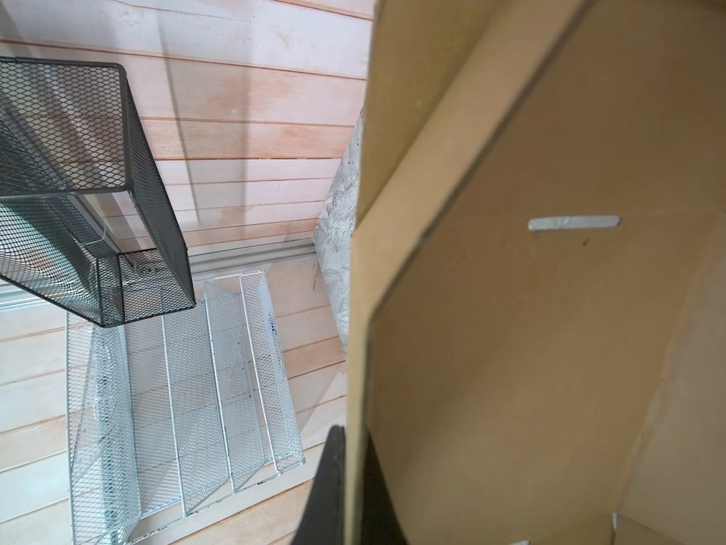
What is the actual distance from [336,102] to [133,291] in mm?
419

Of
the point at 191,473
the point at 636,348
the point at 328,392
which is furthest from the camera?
the point at 328,392

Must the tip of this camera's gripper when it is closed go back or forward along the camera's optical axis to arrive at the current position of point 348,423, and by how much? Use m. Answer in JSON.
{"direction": "back", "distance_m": 0.021}

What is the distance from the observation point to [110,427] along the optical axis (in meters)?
0.471

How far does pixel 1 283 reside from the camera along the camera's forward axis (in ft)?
1.687

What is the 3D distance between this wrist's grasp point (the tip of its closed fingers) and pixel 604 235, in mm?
126

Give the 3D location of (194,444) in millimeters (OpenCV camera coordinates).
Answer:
(-306, 290, 541)

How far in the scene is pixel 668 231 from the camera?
135mm

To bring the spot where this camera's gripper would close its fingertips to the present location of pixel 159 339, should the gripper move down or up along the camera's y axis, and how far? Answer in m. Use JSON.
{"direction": "down", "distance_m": 0.070}

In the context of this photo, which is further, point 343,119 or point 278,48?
point 343,119

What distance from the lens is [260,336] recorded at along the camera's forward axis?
0.565 m

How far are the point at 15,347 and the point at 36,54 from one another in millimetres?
524

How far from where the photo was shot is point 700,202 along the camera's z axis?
0.130m

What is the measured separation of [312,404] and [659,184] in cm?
65.5

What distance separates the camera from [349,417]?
0.074 metres

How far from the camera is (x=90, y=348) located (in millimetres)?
439

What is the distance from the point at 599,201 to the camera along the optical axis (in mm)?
123

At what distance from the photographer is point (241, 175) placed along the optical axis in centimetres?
47.7

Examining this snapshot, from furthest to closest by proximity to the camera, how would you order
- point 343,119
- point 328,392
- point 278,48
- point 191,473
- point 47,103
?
point 328,392, point 191,473, point 343,119, point 278,48, point 47,103

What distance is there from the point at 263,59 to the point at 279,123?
0.091 metres

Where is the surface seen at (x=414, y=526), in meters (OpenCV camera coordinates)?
(0.020, 0.094, 0.123)

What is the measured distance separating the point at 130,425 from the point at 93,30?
53.7 cm

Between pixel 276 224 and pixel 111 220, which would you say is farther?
pixel 276 224

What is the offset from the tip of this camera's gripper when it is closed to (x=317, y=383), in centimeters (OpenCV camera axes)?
(-10.0, 18.0, 58.2)

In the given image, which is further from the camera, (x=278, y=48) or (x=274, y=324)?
(x=274, y=324)

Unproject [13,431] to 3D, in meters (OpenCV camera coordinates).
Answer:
(-0.586, 0.249, 0.484)
